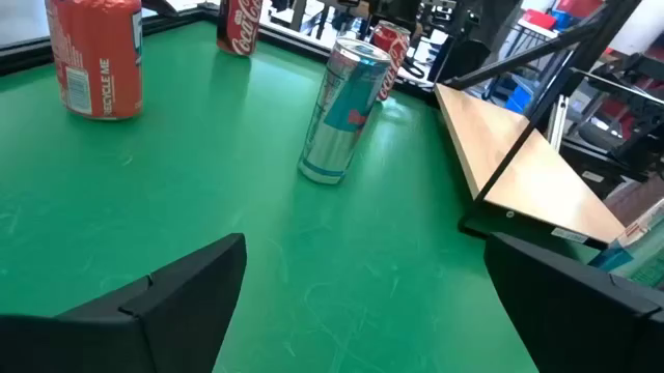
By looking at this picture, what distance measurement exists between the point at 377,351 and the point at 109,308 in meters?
0.193

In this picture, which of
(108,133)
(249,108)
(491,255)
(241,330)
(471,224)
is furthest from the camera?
(249,108)

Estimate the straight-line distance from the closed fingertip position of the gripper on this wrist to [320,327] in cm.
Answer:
13.2

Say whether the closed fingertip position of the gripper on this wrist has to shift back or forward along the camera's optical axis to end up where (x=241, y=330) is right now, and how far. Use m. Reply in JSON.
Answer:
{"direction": "forward", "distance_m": 0.091}

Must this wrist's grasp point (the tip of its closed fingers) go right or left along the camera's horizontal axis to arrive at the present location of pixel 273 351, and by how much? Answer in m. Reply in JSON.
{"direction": "left", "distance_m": 0.046}

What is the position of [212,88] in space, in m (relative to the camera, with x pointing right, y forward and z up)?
(-0.161, 0.441, 0.135)

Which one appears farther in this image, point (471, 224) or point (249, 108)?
point (249, 108)

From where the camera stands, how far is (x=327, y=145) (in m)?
0.326

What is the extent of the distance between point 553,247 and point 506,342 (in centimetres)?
16.8

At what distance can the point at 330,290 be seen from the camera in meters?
0.247

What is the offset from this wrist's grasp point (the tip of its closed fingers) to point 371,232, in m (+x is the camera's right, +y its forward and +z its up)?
(0.025, 0.207, -0.020)

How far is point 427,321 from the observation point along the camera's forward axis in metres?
0.254

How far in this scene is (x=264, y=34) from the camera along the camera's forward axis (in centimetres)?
71.6

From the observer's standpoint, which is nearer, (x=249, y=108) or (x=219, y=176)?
(x=219, y=176)

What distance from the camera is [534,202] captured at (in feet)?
1.231

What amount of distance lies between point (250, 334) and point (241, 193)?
0.135m

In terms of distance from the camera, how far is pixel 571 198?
41.9 cm

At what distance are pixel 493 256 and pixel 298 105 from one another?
0.427 metres

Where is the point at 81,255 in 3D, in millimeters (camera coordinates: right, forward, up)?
(-156, 205, -40)

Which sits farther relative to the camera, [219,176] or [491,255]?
[219,176]

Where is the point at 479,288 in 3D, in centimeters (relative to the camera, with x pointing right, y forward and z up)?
(13.1, 30.2, -8.8)

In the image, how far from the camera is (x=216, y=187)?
297 millimetres

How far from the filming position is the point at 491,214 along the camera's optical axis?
1.180 ft

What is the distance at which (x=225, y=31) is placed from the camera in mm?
571

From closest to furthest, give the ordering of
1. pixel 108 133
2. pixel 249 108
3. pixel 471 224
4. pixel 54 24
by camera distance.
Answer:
pixel 54 24 → pixel 108 133 → pixel 471 224 → pixel 249 108

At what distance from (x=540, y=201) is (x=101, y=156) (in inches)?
17.48

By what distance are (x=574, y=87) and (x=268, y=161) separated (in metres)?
0.606
